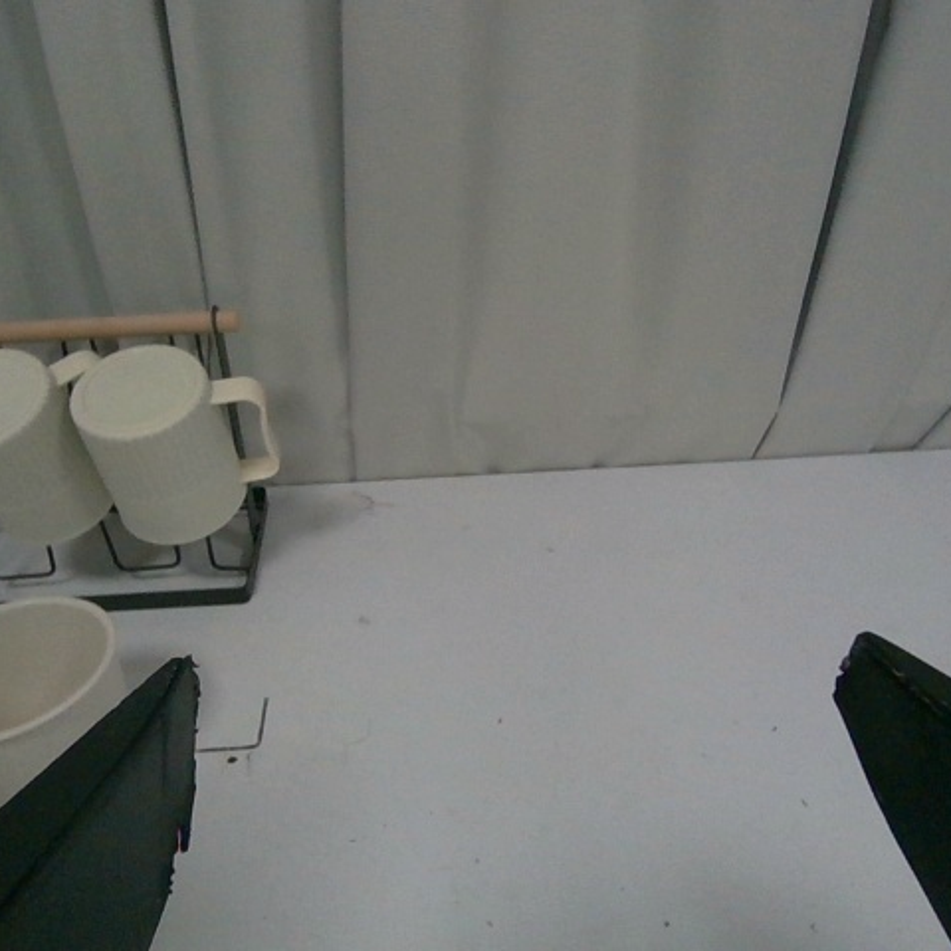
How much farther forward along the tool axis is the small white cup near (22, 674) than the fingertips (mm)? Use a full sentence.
Along where the gripper points, the separation between its tips and the small white cup near (22, 674) is 218 mm.
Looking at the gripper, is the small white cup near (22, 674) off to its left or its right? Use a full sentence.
To grasp the small white cup near (22, 674), the jaws have to slide left.
